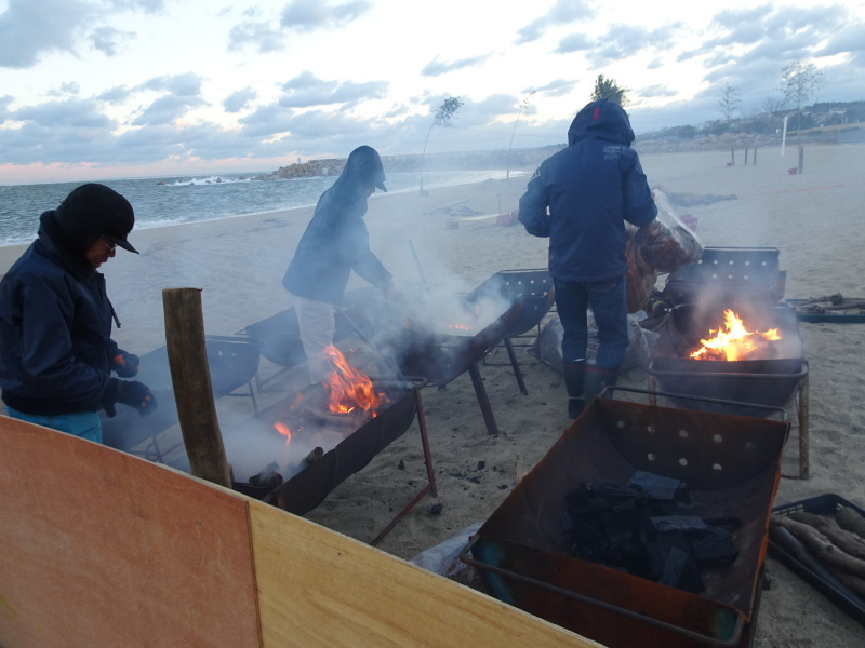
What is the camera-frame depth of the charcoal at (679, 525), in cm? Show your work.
Edges: (652, 524), (707, 524)
Real size across the view ~ 25.0 cm
Size in the image = 707 - 652 = 55 px
Focal length ~ 550 px
Distance = focal length * real size / size in the image = 550 * 25.0 / 55 = 250.0 cm
